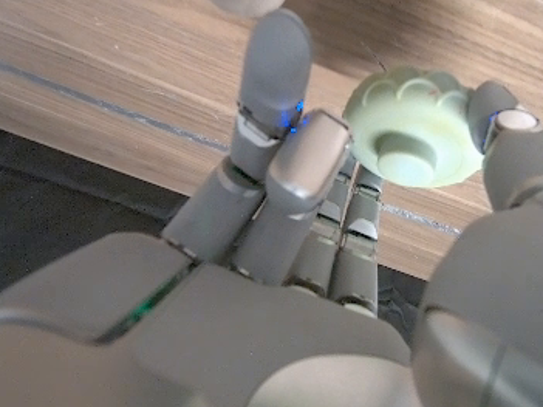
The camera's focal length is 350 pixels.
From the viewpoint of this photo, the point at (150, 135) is 44 cm away.
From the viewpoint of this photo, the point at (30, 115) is 54 cm away.
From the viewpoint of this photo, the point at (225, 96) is 30 cm away.
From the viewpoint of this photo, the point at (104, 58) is 32 cm away.
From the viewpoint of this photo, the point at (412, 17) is 16 cm away.
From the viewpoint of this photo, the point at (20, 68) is 40 cm away.
